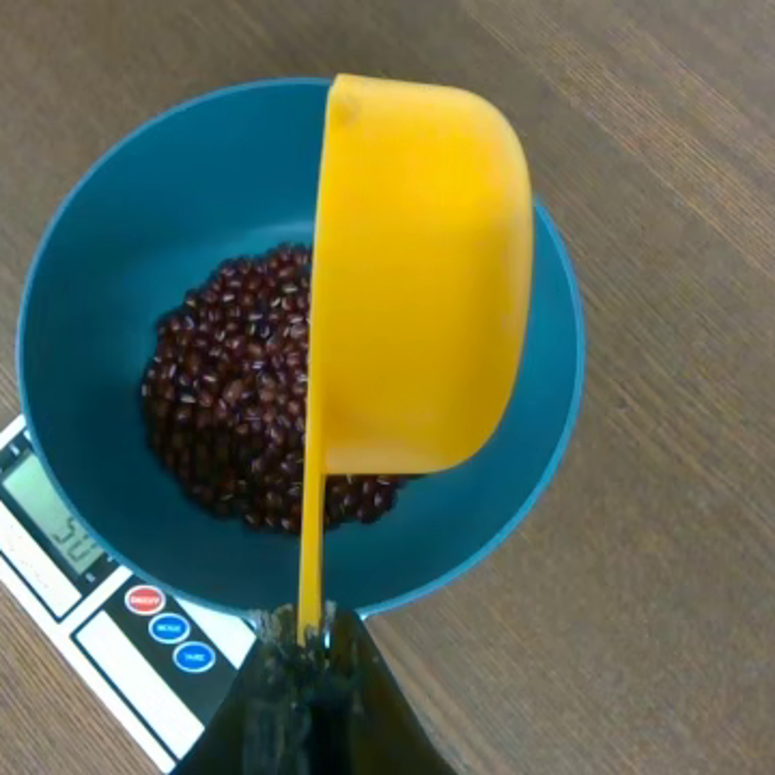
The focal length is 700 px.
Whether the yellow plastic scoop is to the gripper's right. Yes
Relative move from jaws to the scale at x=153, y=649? Left: 66 mm, down: 131 mm, forward: 129 mm
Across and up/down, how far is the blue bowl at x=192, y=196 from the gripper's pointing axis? Left: 48 mm, up: 29 mm
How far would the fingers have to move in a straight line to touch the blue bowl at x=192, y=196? Roughly 193 mm
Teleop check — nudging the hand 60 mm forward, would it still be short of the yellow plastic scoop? No
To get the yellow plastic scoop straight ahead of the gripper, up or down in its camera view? Up
